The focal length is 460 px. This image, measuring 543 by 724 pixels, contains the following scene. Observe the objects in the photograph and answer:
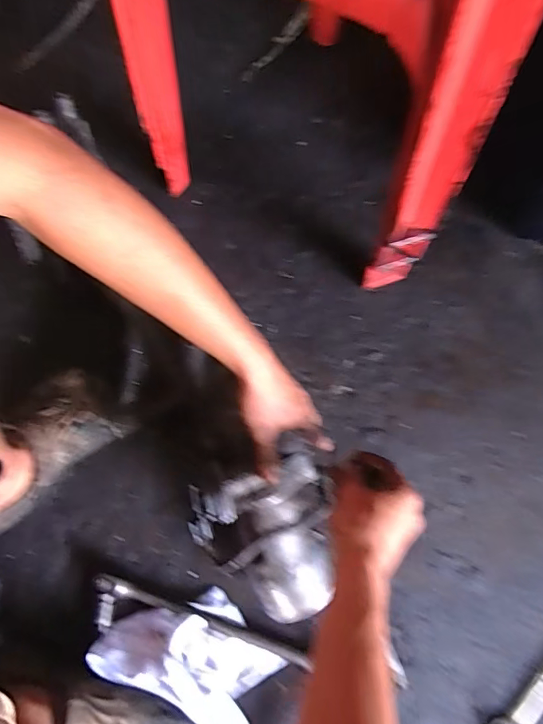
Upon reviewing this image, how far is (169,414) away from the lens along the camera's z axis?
53.0cm

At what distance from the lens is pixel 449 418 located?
2.075 feet

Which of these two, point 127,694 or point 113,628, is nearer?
point 127,694

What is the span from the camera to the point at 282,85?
31.77 inches

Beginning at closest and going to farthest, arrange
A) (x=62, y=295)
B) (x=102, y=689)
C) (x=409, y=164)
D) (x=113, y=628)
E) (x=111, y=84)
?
1. (x=409, y=164)
2. (x=102, y=689)
3. (x=113, y=628)
4. (x=62, y=295)
5. (x=111, y=84)

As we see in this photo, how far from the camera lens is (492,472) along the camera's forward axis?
0.616 meters

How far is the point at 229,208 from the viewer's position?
0.721 meters

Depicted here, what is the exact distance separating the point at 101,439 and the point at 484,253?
616 millimetres

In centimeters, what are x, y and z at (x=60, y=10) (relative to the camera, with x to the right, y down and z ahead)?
(-38.8, -64.7, 83.7)

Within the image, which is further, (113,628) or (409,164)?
(113,628)

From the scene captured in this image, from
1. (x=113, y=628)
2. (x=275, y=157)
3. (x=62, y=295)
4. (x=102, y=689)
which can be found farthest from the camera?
(x=275, y=157)

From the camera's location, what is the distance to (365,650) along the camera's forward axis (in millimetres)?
288

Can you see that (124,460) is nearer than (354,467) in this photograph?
No

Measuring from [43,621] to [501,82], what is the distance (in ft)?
2.389

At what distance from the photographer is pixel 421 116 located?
381 millimetres

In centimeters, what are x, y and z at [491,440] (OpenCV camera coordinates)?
(30.2, 10.7, 62.5)

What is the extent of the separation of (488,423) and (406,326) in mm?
175

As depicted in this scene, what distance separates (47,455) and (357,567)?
38.6 centimetres

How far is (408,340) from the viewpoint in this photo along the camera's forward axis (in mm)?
666

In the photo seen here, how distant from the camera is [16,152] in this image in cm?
25.9

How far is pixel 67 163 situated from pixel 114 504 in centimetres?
44.7

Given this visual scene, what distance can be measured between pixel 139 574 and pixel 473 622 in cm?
41.2

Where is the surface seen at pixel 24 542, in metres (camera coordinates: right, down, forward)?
(-0.312, 0.228, 0.576)
